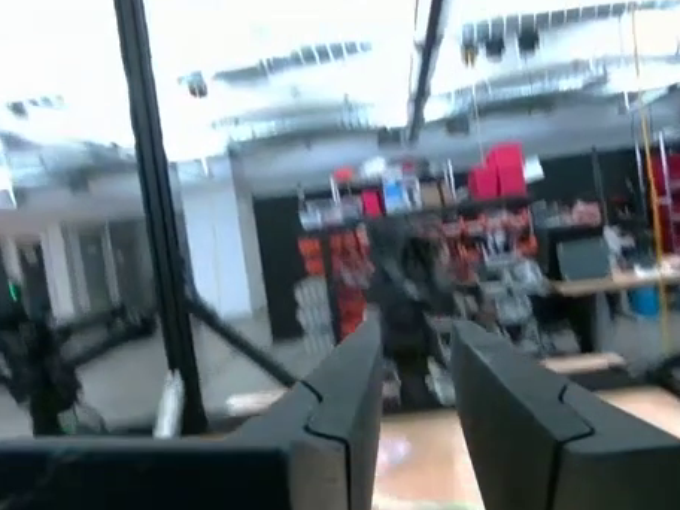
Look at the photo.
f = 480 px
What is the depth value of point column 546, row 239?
221.1 centimetres
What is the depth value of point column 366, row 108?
432.6 centimetres
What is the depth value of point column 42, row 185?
428.4 centimetres
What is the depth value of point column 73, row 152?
427.9 centimetres
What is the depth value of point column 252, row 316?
439.0 centimetres
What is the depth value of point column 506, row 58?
392.1 centimetres
